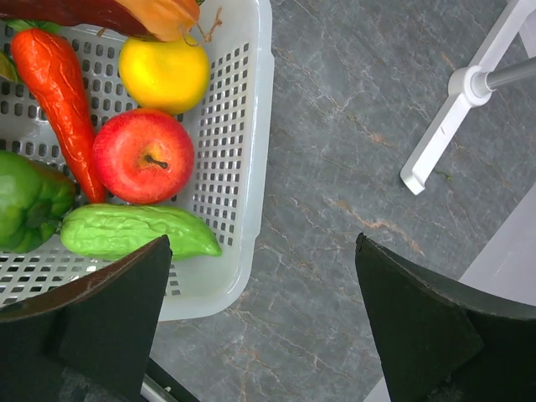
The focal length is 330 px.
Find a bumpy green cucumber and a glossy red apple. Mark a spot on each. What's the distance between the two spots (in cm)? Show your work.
Bumpy green cucumber: pixel (138, 234), depth ≈ 25.4 cm
Glossy red apple: pixel (143, 156), depth ≈ 25.2 cm
Difference across the image ≈ 6.0 cm
Depth difference = 25.4 − 25.2 = 0.2 cm
Total distance = √(difference across the image² + depth difference²) = √(6.0² + 0.2²) = 6.0 cm
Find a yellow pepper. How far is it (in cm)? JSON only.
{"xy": [163, 74], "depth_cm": 26.1}
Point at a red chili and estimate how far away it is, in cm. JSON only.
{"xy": [59, 93], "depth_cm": 25.3}
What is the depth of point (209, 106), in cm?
30.6
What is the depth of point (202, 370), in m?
0.356
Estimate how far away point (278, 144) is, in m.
0.373
